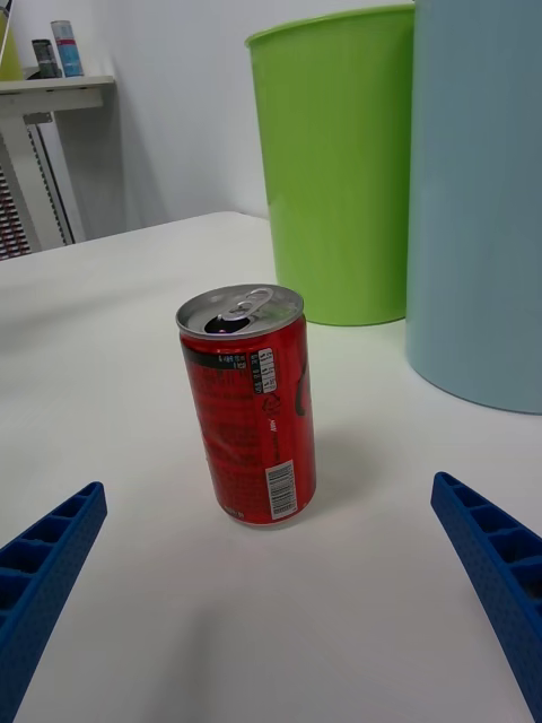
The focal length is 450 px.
Input: What's the biggest dimension of the can (millimetres)? Reply in plain English.
Output: A ruler laid along the can would read about 110 mm.
Input: Looking at the picture, what's the actual width of the can (millimetres)? Reply in plain English.
Output: In reality, the can is 49 mm wide.
Input: Depth of the can from the viewer (millimetres)? Reply in plain English.
Output: The can is at a depth of 171 mm.
